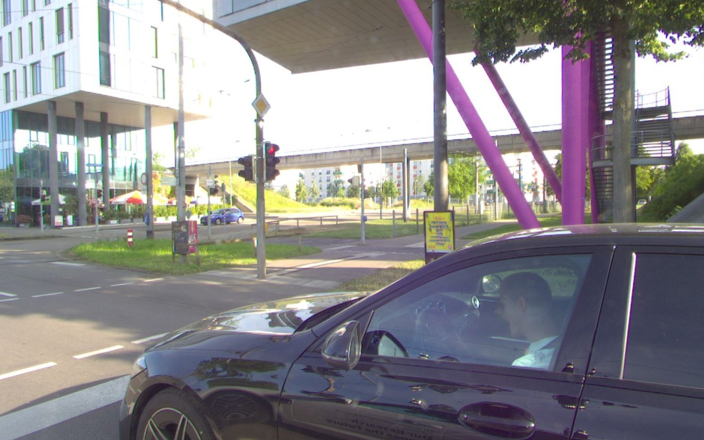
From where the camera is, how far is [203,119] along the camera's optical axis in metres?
48.9

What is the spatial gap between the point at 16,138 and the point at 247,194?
102 ft

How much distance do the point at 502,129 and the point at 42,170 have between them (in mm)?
44159

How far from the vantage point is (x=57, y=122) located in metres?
40.0

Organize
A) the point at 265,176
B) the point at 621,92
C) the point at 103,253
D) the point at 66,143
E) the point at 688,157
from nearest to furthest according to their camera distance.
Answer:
the point at 621,92
the point at 265,176
the point at 103,253
the point at 66,143
the point at 688,157

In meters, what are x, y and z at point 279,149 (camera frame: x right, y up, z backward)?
(-1.62, 1.53, -10.18)

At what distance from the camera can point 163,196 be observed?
57869 mm

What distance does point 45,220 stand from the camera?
40409 mm

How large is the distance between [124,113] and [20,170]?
10.8m

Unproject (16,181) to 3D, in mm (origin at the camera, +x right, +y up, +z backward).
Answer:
(-31629, 3539, -43190)

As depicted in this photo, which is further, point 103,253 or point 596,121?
point 596,121

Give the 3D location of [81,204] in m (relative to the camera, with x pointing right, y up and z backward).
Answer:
(-23.98, 1.31, -40.51)

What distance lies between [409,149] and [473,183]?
840 inches

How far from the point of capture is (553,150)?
131 ft

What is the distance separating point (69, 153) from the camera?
4704cm

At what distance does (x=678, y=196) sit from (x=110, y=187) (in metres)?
47.7

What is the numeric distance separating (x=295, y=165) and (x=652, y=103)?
118ft

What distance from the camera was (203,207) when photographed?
5055 centimetres

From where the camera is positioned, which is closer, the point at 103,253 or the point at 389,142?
the point at 103,253

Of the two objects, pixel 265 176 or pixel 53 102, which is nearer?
pixel 265 176

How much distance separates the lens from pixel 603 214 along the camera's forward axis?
83.1 feet

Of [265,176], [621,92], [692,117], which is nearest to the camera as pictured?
[621,92]

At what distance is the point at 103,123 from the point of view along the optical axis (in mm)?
44628
